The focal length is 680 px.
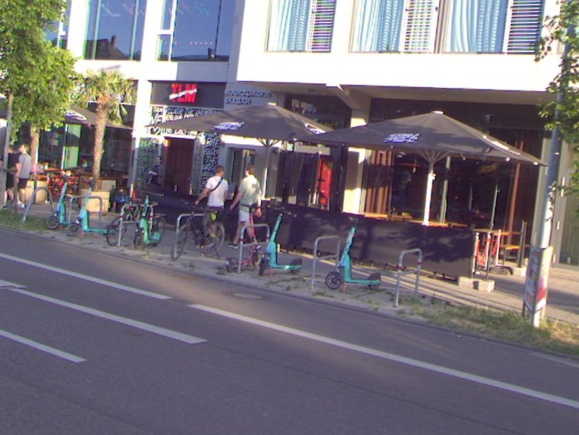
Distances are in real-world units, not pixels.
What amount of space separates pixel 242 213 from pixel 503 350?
28.0 feet

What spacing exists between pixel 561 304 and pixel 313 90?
10836 millimetres

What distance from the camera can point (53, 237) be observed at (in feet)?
47.0

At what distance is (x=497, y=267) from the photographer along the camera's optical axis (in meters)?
16.1

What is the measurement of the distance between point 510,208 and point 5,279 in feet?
194

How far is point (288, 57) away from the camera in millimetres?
19866

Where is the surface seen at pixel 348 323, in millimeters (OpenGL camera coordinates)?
(790, -1362, -9064)

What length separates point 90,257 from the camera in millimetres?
12399

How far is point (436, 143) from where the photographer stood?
47.5 feet

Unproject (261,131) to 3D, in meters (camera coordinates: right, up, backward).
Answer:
(-0.70, 2.09, -16.96)

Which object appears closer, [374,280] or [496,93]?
[374,280]

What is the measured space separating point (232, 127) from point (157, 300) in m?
9.15

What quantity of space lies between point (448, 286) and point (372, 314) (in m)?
3.50

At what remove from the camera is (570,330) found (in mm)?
10098

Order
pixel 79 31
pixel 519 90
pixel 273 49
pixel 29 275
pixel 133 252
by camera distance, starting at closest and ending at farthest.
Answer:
pixel 29 275, pixel 133 252, pixel 519 90, pixel 273 49, pixel 79 31

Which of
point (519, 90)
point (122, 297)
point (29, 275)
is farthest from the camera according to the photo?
point (519, 90)

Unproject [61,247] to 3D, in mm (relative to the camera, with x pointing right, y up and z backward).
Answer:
(-4507, -559, -13443)

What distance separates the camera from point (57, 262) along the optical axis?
36.7ft

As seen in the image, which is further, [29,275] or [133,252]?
[133,252]

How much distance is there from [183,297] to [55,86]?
10398mm

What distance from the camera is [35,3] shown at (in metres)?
15.4

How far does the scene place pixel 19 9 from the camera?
1563 centimetres

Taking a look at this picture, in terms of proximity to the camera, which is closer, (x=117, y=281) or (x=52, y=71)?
(x=117, y=281)
